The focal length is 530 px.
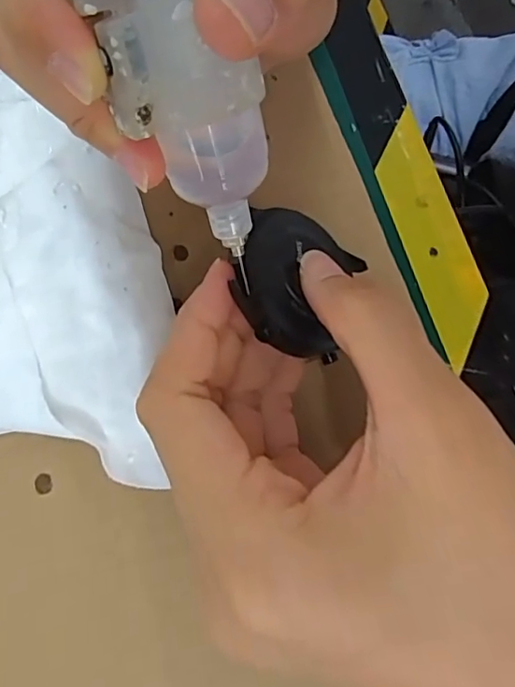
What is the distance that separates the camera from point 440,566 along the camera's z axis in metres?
0.130

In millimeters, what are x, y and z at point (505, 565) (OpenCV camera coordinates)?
(46, 36, 133)

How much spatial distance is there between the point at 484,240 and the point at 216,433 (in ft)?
0.851

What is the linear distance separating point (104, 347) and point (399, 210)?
12.2 centimetres

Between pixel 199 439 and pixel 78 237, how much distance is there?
0.081 meters

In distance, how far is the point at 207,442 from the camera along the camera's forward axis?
13.1 cm

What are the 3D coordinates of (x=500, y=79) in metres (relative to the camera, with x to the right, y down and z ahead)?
(0.179, -0.201, 0.377)

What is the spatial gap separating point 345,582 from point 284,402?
6.3cm

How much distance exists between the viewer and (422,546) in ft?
0.427

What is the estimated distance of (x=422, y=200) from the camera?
0.681 feet

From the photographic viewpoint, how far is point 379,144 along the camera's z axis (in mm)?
208

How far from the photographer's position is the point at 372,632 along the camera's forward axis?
0.128 meters

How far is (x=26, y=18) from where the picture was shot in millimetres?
82

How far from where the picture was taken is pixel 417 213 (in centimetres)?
20.8

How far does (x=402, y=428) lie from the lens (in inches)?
5.34

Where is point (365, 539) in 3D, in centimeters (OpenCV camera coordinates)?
(1.9, 3.2, 12.9)
